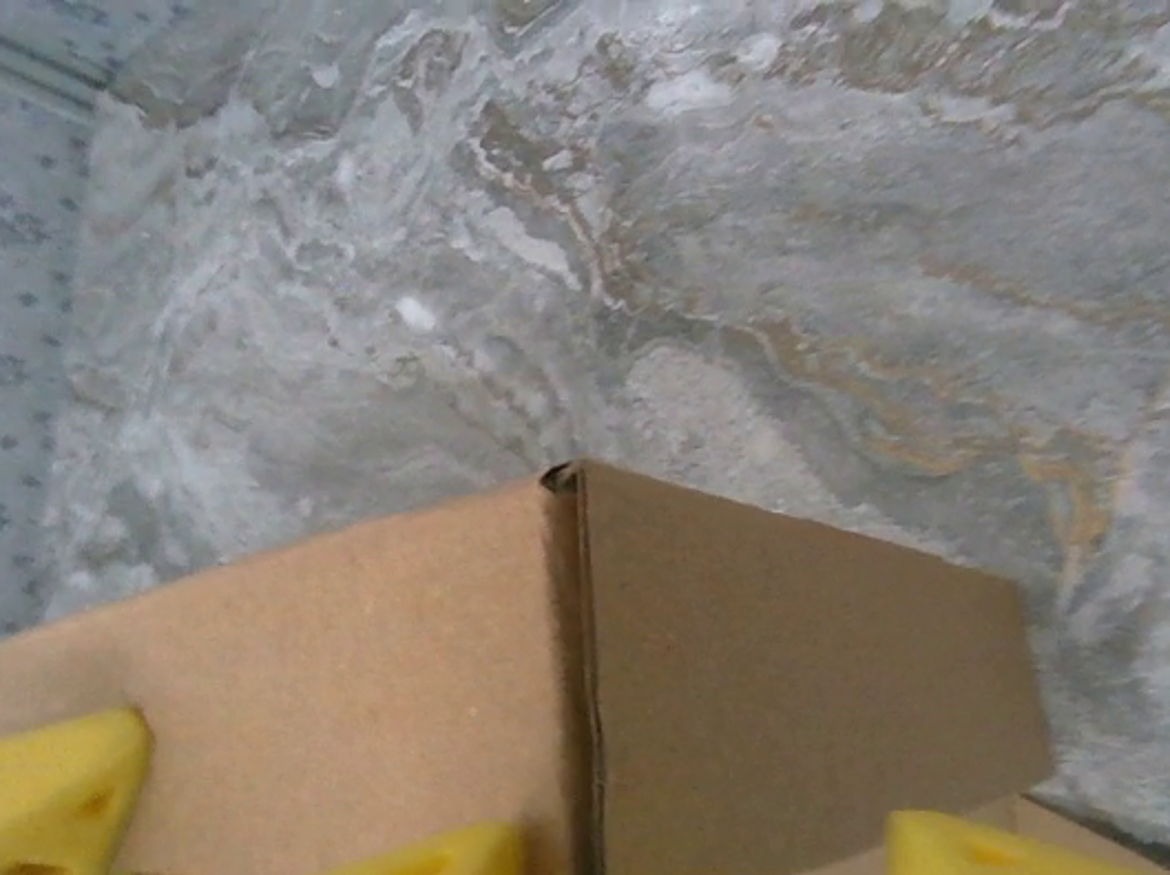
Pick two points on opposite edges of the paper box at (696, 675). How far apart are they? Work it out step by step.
Physical size ~ 18.8 cm
Edges: (129, 837), (1009, 586)
Size in the image = sqrt((1009 - 129)**2 + (837 - 586)**2) = 915 px
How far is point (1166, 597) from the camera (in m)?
0.200
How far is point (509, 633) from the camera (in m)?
0.097
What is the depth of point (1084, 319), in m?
0.217
